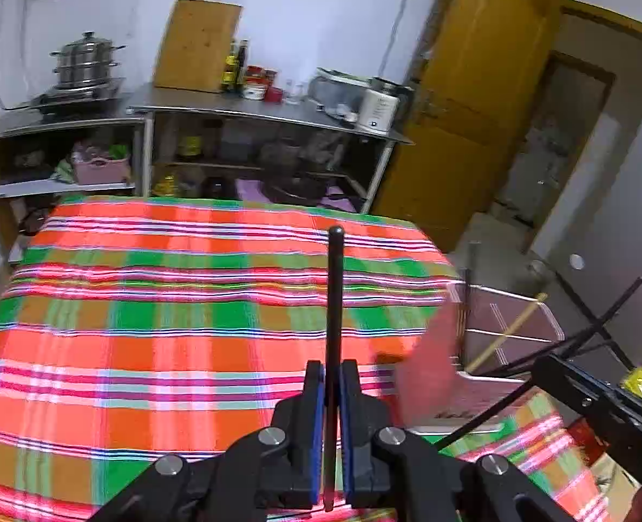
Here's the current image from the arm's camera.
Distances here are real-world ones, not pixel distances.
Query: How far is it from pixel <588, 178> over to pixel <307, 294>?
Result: About 2.88 m
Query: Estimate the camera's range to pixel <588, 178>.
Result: About 2.07 m
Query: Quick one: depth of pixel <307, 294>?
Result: About 0.44 m
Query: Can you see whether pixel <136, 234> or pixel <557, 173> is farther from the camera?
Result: Pixel <557, 173>
